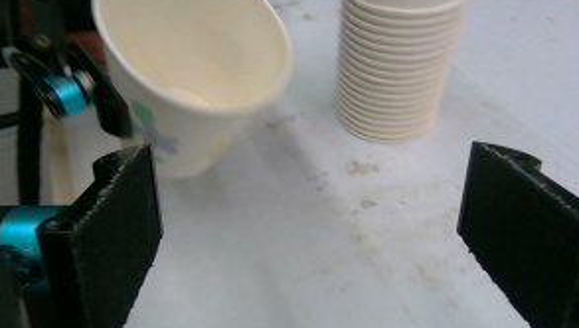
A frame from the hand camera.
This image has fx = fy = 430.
Operator: Taking 10 cm as the threshold, is the point at (400, 242) beyond it from the camera?
a) Yes
b) No
Robot: a)
Operator: What is the true 3D distance from the point at (58, 52) to the point at (216, 87)?
a) 1.2 cm
b) 3.7 cm
c) 6.6 cm
d) 2.1 cm
Robot: c)
Operator: closest to cam between the point at (178, 155) and the point at (406, 125)?
a) the point at (178, 155)
b) the point at (406, 125)
Robot: a)
